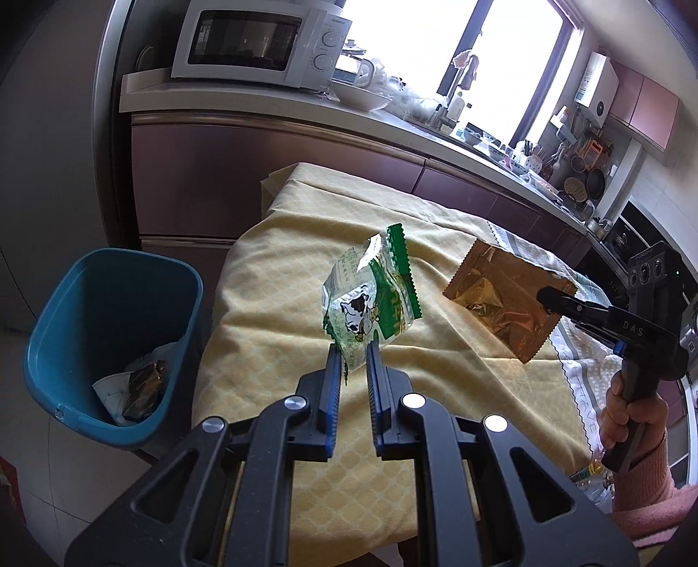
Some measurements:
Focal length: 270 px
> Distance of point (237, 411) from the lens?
About 122 mm from the camera.
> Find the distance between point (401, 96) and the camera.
It's about 910 mm away.
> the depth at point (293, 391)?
It's about 143 mm away.
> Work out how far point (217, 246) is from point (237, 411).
Approximately 596 mm.
